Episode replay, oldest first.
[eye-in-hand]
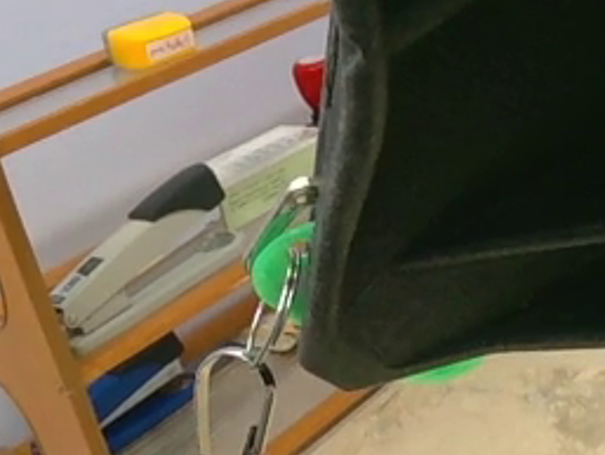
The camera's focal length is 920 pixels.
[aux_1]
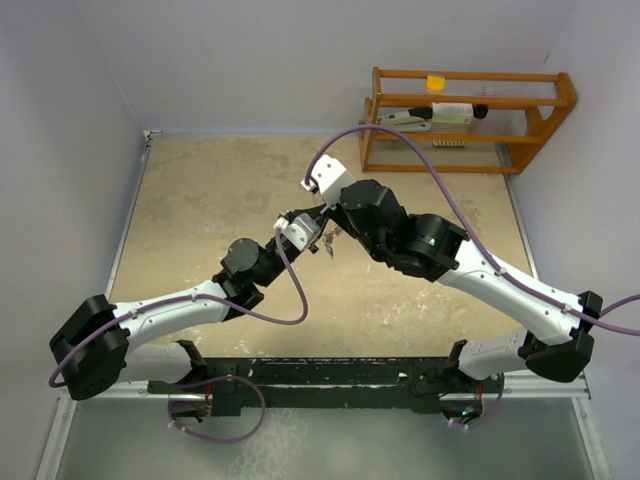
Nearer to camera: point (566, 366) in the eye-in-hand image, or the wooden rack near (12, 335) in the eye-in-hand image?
The wooden rack near (12, 335) in the eye-in-hand image
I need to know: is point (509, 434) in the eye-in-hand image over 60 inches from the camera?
Nope
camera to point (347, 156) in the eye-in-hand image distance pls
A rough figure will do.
4 inches
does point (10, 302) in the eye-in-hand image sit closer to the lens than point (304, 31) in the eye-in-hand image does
Yep
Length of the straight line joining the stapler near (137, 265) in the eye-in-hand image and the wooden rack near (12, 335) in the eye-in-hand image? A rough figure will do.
3 inches
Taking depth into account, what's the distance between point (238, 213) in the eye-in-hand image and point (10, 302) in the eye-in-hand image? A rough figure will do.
8 inches
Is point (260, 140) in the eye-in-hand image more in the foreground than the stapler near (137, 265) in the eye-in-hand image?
Nope
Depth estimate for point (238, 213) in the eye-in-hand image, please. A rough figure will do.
25 inches
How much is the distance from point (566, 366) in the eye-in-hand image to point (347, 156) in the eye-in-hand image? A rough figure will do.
24 inches
